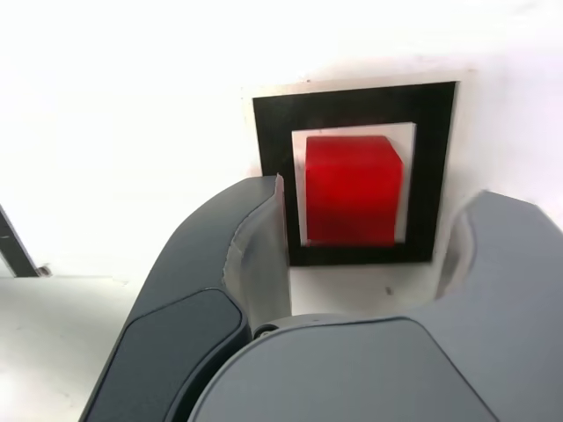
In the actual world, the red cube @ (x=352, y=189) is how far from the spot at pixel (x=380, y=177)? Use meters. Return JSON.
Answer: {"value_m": 0.013}
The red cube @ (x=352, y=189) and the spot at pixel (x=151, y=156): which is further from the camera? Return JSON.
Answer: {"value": "spot at pixel (x=151, y=156)"}
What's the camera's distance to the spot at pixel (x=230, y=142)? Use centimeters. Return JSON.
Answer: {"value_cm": 18.2}
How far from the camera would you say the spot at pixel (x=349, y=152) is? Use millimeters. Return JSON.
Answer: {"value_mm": 156}
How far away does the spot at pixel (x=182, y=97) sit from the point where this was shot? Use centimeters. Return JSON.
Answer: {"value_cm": 17.3}
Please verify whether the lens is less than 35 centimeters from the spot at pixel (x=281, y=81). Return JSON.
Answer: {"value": true}
